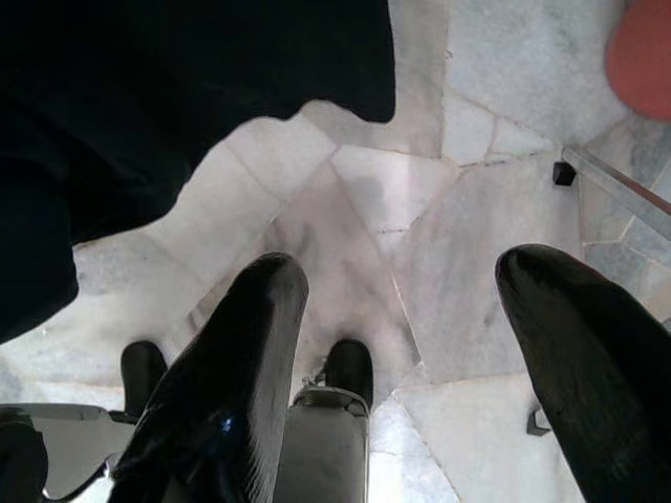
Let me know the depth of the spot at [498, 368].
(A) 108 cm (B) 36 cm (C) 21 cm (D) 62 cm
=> (D)
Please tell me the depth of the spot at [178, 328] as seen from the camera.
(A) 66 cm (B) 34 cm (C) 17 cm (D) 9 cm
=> (A)
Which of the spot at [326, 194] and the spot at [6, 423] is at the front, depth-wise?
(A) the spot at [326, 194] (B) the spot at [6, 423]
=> (B)
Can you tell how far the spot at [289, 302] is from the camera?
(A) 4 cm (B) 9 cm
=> (B)
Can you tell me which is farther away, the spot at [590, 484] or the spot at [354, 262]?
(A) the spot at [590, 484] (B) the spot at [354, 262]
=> (B)
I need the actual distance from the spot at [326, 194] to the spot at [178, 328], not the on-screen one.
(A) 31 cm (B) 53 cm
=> (A)
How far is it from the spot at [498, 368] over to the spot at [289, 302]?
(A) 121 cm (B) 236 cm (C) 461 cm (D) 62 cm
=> (D)
